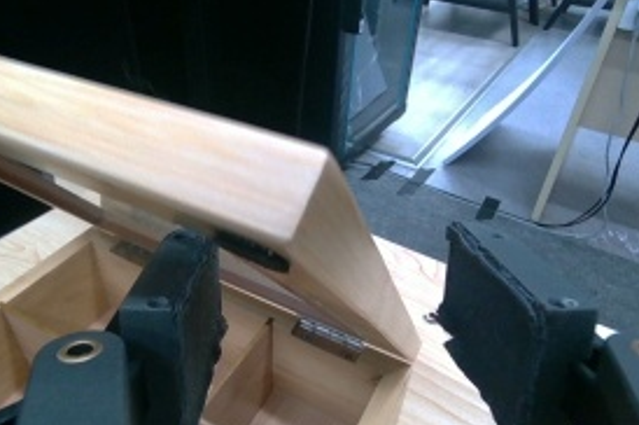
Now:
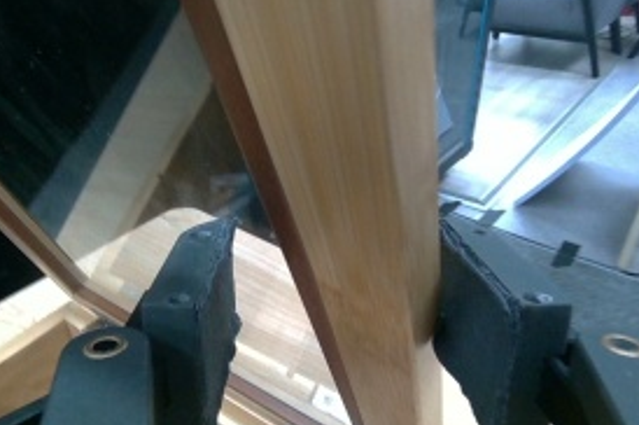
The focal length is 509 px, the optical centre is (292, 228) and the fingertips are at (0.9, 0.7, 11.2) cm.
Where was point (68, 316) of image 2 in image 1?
[93, 238]
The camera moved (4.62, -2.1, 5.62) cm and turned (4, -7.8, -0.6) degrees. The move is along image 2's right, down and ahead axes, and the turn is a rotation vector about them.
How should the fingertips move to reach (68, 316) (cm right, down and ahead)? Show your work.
Match in image 1: (93, 238)
Lens distortion: small
With the camera's turn undone = (93, 238) rotated by (-4, 7.8, 0.6) degrees = (168, 271)
Disparity in x = 168 - 68 = 100 px
Pixels from centre = 168 - 292 = -124 px
Depth = (focal length × move right - pixels from centre × move ahead) / disparity = (509 × 4.62 - (-124) × 5.62) / 100 = (2351.58 - (-696.88)) / 100 = 3048.46 / 100 = 30.5 cm
Right of the camera = (x - centre x) × depth / focal length = (68 - 292) × 30.5 / 509 = -13.4 cm
Down from the camera = (y - centre y) × depth / focal length = (316 - 228) × 30.5 / 509 = 5.3 cm
From the fingertips = (right, down, depth) - fingertips = (-13.4, 5.3, 30.5) - (0.9, 0.7, 11.2) = (-14.3, 4.6, 19.3) cm
Is that point where the fingertips would close? no
